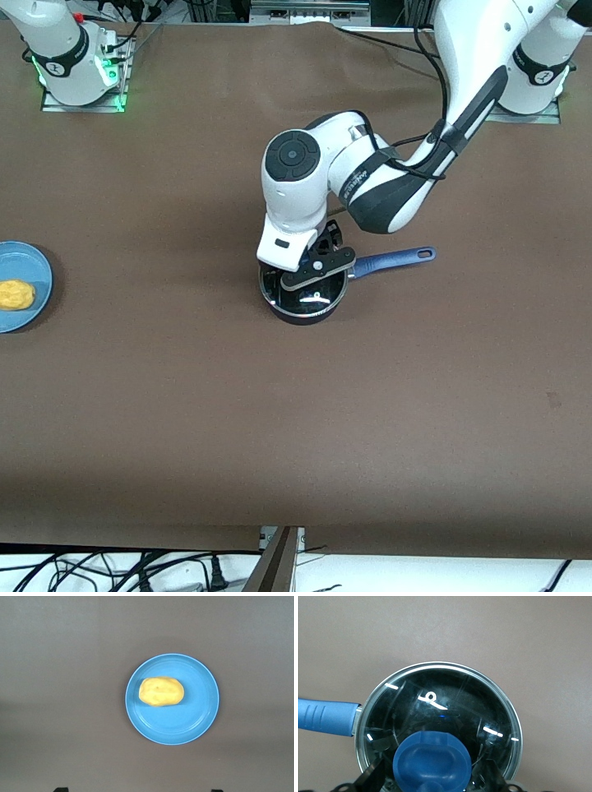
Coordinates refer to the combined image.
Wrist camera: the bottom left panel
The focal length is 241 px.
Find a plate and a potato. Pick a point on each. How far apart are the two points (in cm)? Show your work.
Plate: pixel (193, 718), depth ~ 54.0 cm
Potato: pixel (160, 691), depth ~ 47.4 cm
Offset in the image plane ~ 9.4 cm
Depth offset = 54.0 - 47.4 = 6.6 cm
Total distance = sqrt(offset in the image plane**2 + depth offset**2) = sqrt(9.4**2 + 6.6**2) = 11.5 cm
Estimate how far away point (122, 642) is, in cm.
51.1
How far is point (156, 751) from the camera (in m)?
0.564
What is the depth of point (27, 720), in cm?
55.5
